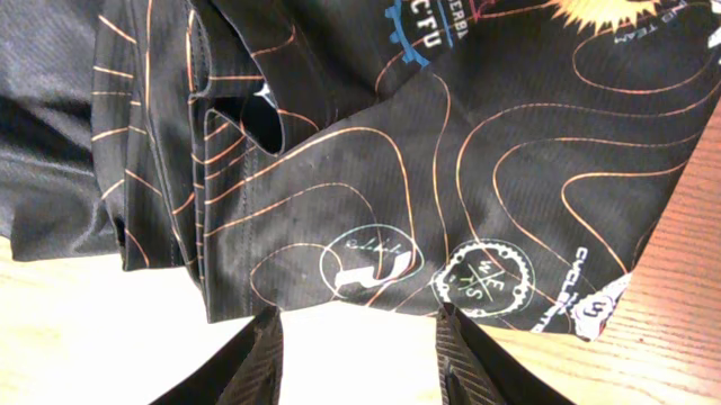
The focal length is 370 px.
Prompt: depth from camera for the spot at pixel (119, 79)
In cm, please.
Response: The camera is 14.3 cm from the spot at pixel (119, 79).

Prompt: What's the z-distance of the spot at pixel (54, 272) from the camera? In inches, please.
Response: Roughly 7.4 in from the viewpoint.

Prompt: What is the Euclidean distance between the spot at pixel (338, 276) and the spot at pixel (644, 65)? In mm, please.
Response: It comes to 152 mm.

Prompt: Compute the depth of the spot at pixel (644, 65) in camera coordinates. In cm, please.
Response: Estimated at 14.1 cm.

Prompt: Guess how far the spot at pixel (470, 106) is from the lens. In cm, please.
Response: That's 14.9 cm.

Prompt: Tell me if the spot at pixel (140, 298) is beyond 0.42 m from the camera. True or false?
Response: False.

